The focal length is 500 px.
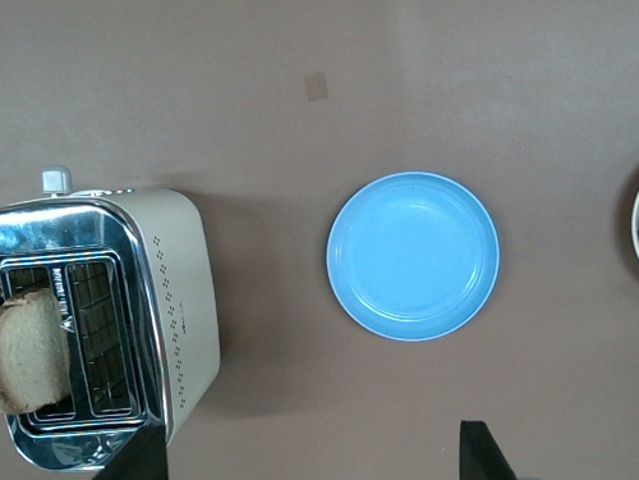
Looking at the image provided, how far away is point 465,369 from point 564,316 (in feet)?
0.45

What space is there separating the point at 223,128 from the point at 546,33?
384 mm

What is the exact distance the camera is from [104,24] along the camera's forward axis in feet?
1.90

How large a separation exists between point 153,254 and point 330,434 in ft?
1.12

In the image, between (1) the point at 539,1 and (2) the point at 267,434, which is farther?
(2) the point at 267,434

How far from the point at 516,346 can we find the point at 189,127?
0.47 metres

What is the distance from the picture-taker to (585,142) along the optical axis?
0.56 meters

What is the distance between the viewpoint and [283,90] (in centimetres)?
57.4

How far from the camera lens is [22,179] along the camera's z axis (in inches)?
24.16

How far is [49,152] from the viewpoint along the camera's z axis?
23.88 inches

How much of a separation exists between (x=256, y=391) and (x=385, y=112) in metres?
0.38

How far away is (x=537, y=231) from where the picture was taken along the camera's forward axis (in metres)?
0.57

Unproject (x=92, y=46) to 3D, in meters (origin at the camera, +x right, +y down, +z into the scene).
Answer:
(-0.261, -0.222, 0.584)

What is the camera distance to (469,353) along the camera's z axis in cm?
60.3

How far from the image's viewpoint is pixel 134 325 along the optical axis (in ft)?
1.44

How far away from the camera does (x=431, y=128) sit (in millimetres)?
567

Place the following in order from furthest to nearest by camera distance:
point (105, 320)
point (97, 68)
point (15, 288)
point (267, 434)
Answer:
point (267, 434) → point (97, 68) → point (105, 320) → point (15, 288)

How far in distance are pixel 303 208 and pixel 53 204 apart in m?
0.26

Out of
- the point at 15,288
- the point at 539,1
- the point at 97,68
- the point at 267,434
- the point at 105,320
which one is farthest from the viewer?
the point at 267,434

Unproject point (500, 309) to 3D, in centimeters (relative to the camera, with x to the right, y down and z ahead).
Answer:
(22.1, 8.4, 59.2)

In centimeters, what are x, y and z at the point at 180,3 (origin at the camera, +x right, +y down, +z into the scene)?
(-15.6, -26.8, 56.9)

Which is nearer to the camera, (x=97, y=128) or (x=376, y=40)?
(x=376, y=40)

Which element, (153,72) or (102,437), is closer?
(102,437)
